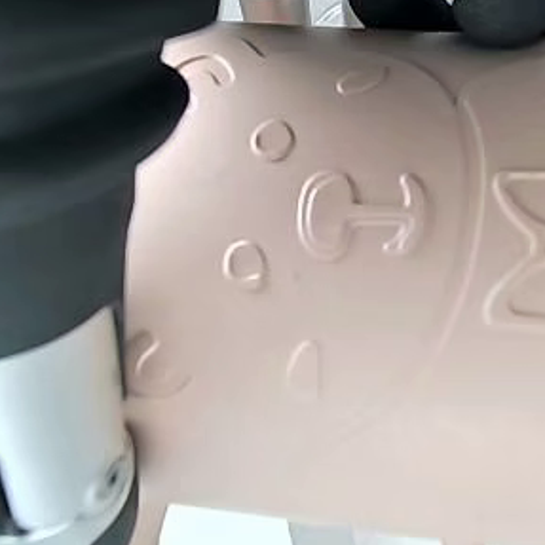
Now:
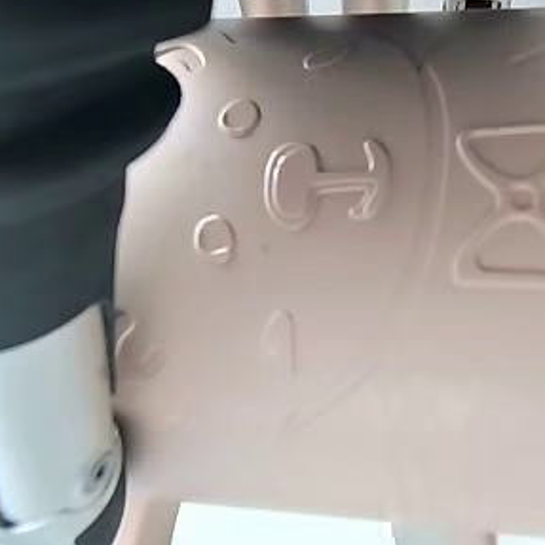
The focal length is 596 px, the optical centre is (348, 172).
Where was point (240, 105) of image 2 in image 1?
moved
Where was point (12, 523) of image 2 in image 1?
on the gripper
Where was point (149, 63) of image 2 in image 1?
on the gripper
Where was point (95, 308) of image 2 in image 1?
on the gripper
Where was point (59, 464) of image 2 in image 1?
on the gripper
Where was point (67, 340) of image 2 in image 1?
on the gripper
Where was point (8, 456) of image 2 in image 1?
on the gripper
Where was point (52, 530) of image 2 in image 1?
on the gripper
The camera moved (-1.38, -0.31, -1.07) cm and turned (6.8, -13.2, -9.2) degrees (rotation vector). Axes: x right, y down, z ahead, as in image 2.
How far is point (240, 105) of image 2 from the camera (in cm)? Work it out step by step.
In image 1: it moved, so can't triangulate
Estimated depth ≈ 9.3 cm
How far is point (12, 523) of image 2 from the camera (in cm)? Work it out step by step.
In image 1: it moves with the camera, so can't triangulate
Estimated depth ≈ 7.2 cm
